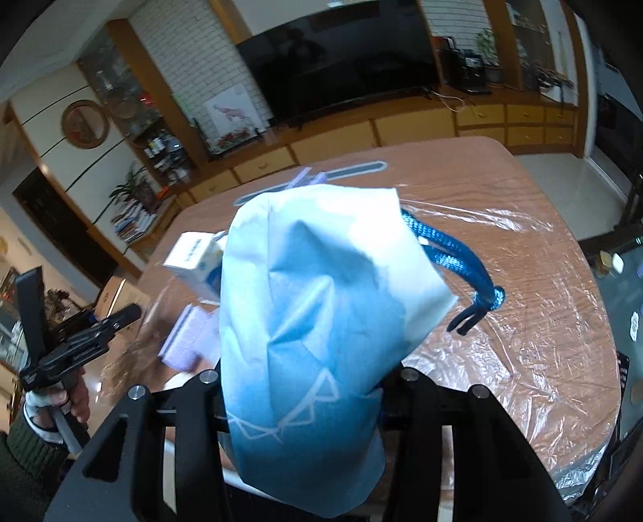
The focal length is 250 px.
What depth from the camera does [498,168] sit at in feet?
0.76

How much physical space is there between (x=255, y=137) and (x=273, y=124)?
27.5 centimetres

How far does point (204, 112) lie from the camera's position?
1642 millimetres

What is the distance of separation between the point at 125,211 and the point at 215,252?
171.8 centimetres

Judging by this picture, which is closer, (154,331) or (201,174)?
(154,331)

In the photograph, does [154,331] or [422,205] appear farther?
[154,331]

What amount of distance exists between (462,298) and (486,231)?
0.265ft

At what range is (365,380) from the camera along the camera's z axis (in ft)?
0.20

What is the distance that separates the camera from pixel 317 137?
140.6 cm

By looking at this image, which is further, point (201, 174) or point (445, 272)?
point (201, 174)

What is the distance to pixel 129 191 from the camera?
1498mm

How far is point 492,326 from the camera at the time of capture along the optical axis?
14.2cm

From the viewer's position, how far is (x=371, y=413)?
2.57 inches

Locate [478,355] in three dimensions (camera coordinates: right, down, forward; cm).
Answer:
(11.6, 5.8, 13.6)

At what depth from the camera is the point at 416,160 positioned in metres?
0.30

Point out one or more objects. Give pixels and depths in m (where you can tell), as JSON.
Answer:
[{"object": "light blue drawstring bag", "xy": [318, 305], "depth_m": 0.064}, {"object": "dark blue cord", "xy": [462, 265]}]

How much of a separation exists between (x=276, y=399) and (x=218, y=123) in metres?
2.21

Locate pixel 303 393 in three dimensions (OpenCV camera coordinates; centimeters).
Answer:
(-0.2, 3.2, 6.0)
